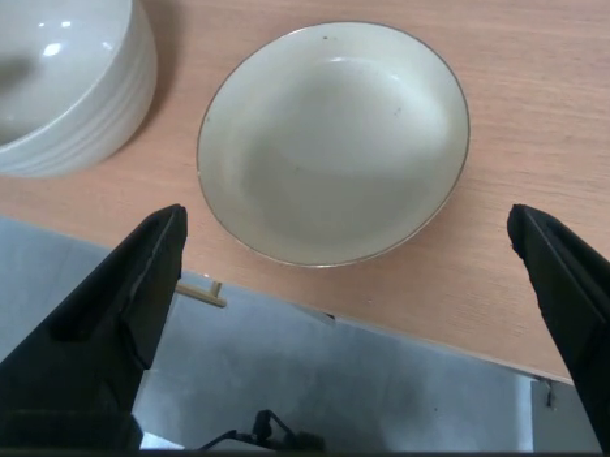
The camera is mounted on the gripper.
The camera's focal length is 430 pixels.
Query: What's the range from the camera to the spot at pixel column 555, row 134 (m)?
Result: Roughly 0.218 m from the viewpoint.
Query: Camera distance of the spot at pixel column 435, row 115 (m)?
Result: About 0.232 m from the camera.
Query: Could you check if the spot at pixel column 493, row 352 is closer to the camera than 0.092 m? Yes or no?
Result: No
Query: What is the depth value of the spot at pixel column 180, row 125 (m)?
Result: Looks like 0.283 m.
